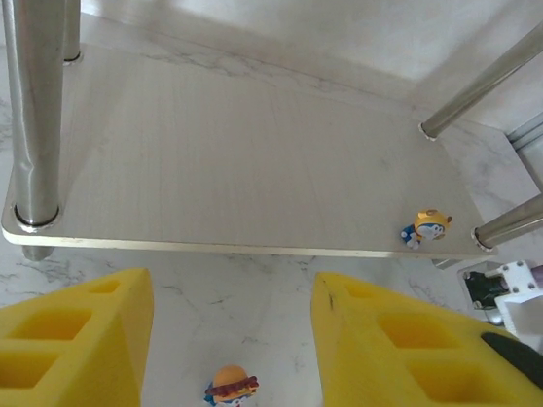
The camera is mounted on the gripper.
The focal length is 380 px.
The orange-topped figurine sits 8.2 in from the gripper's fingertips.
